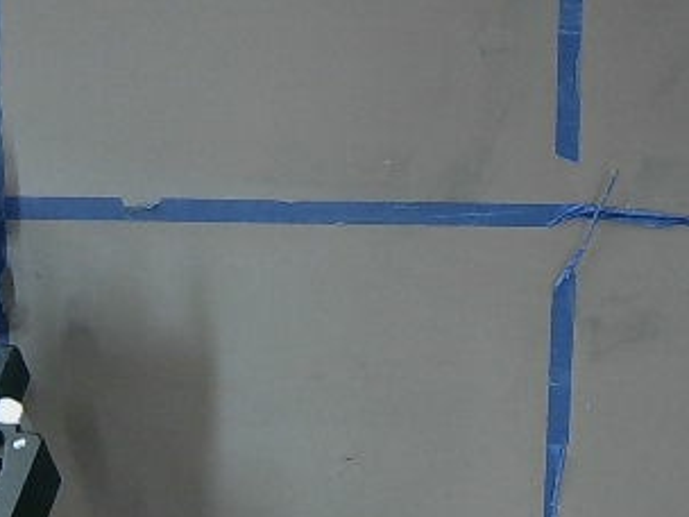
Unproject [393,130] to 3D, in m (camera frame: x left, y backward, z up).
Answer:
(-0.021, -0.448, 0.054)

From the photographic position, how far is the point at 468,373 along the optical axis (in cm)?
45.4

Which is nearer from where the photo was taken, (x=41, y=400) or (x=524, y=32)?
(x=524, y=32)

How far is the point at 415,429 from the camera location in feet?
1.501

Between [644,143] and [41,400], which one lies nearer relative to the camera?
[644,143]

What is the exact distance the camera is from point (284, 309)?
1.504 ft

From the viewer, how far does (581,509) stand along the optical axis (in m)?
0.454

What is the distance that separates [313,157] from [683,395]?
19.0 cm

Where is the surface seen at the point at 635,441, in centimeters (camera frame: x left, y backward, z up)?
(-12.8, -44.9, -8.0)

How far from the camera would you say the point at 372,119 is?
0.448 m

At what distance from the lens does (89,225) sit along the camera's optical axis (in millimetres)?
463

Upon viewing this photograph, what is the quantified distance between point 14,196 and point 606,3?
0.860 feet

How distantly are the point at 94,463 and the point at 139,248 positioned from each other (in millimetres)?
97

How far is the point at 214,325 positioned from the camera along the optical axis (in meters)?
0.462

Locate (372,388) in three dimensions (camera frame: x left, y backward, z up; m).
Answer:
(-0.012, -0.458, -0.057)

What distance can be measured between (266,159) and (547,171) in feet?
0.391

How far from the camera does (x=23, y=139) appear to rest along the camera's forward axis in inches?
18.21

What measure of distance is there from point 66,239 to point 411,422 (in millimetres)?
167

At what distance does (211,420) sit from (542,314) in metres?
0.151

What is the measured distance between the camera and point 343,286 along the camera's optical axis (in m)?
0.455
